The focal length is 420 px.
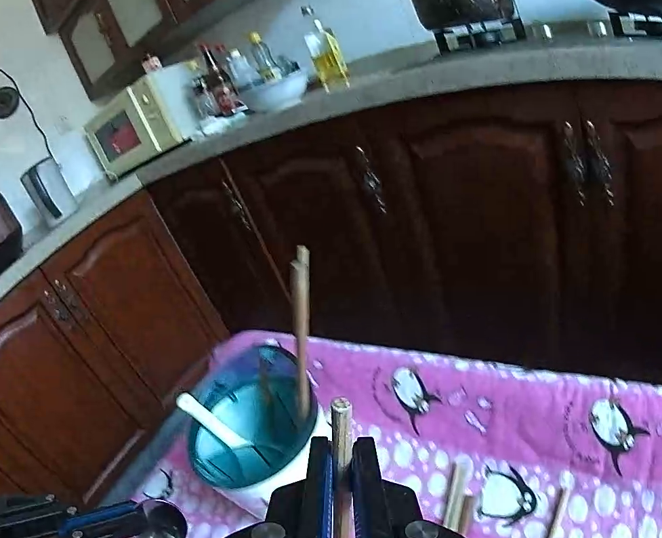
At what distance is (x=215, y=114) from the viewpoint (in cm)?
127.4

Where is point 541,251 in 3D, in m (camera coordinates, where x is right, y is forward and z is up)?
(0.396, 0.725, 0.046)

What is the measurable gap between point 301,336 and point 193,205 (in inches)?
39.29

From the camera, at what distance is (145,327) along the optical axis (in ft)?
4.04

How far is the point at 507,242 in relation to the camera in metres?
0.76

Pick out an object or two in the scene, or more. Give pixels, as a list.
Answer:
- wooden chopstick (342, 534)

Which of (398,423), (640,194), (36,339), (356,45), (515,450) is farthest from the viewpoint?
(356,45)

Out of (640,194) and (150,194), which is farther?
(150,194)

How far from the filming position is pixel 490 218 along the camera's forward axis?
0.75 meters

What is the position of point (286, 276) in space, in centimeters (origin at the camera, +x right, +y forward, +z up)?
(-12.0, 114.5, -2.1)

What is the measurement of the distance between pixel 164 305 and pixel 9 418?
62.3 centimetres

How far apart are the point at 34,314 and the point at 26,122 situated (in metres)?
0.94

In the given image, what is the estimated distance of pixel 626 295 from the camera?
0.66 metres

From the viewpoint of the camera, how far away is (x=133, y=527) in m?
0.20

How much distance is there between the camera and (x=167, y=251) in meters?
1.29

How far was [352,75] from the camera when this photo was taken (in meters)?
1.07

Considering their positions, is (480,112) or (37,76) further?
(37,76)

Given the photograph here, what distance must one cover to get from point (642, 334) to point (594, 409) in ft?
1.89
